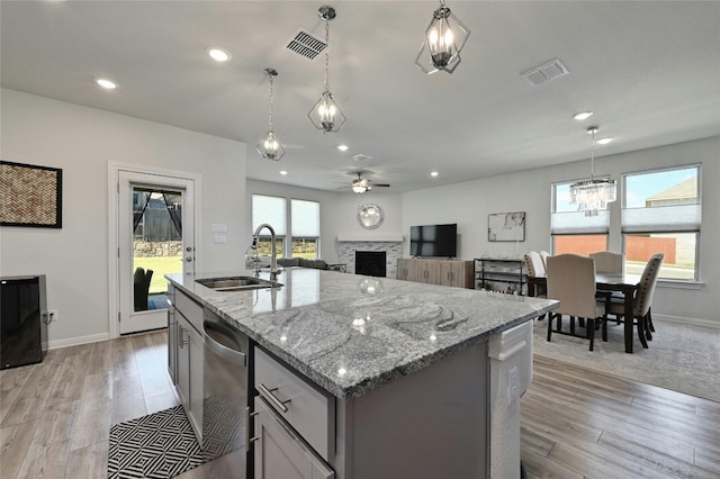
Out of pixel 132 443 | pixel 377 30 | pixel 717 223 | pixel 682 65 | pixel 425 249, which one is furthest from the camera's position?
pixel 425 249

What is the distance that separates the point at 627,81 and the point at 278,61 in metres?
3.12

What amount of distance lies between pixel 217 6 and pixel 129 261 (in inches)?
120

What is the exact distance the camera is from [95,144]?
331 cm

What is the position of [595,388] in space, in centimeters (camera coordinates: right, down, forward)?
(190, 120, 237)

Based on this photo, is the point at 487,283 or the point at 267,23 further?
the point at 487,283

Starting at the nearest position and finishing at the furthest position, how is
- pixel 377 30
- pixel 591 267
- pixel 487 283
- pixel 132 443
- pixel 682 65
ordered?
pixel 132 443, pixel 377 30, pixel 682 65, pixel 591 267, pixel 487 283

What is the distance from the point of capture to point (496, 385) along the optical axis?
1042mm

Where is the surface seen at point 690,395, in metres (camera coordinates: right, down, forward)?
(2.54, 1.20, 2.26)

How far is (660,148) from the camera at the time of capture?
452cm

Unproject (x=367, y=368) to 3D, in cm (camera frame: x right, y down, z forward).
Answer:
(2, 28, 64)

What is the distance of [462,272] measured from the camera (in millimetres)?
6781

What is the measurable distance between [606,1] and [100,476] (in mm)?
3881

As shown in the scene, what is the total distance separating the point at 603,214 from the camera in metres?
5.06

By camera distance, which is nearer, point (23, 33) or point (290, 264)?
point (23, 33)

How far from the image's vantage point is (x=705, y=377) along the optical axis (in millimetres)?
2541

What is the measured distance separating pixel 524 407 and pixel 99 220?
4.56m

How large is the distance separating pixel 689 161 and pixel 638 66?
310 centimetres

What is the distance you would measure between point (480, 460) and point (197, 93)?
360cm

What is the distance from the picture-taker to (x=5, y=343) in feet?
8.60

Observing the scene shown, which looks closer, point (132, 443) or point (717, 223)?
point (132, 443)

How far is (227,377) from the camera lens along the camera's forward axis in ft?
3.71

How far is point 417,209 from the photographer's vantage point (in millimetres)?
8133
